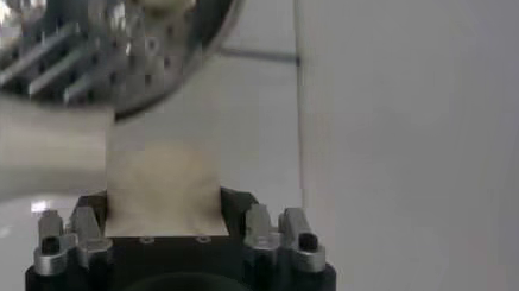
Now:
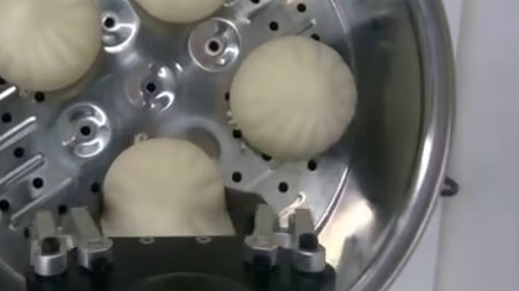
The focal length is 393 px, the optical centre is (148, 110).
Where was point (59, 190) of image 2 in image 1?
[12, 43]
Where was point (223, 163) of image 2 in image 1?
[126, 19]
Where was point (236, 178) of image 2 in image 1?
[136, 29]
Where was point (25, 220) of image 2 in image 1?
out of view
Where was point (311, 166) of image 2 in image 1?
[185, 18]
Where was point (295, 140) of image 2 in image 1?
out of view
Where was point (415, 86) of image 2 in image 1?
out of view
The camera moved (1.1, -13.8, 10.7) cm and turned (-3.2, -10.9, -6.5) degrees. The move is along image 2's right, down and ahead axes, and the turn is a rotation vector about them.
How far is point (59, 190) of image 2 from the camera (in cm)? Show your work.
In image 1: (12, 43)
Lens distortion: small
Without the rotation = (12, 43) rotated by (3.2, 10.9, 6.5) degrees = (99, 13)
Disparity in y = 13 − 190 = -177 px
Pixels from centre = 13 − 110 = -97 px
Depth = (focal length × move down − pixels from centre × move ahead) / disparity = (393 × (-13.8) − (-97) × 10.7) / (-177) = (-5423.4 − (-1037.9)) / (-177) = -4385.5 / (-177) = 24.8 cm
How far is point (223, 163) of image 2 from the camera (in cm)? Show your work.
In image 1: (126, 19)
Lens distortion: small
Without the rotation = (126, 19) rotated by (3.2, 10.9, 6.5) degrees = (213, -3)
Disparity in y = -3 − 163 = -166 px
Pixels from centre = -3 − 110 = -113 px
Depth = (focal length × move down − pixels from centre × move ahead) / disparity = (393 × (-13.8) − (-113) × 10.7) / (-166) = (-5423.4 − (-1209.1)) / (-166) = -4214.3 / (-166) = 25.4 cm
